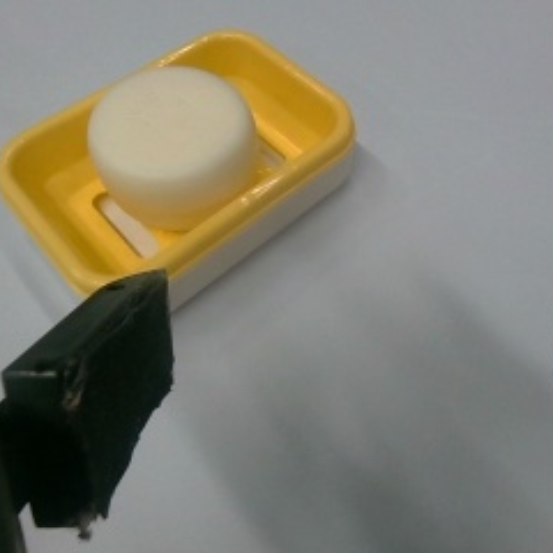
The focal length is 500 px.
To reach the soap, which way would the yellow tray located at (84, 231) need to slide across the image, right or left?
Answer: right
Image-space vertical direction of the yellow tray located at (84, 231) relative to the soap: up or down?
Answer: down
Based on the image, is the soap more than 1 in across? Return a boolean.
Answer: true
